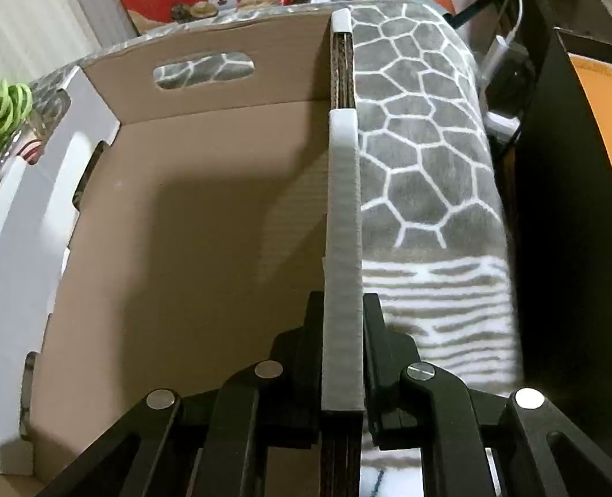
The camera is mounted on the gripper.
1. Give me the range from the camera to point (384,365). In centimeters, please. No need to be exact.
8
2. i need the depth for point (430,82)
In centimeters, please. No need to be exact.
19
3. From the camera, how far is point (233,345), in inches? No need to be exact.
6
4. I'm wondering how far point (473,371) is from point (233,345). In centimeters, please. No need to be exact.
10
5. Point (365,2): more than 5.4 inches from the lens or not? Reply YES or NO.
YES
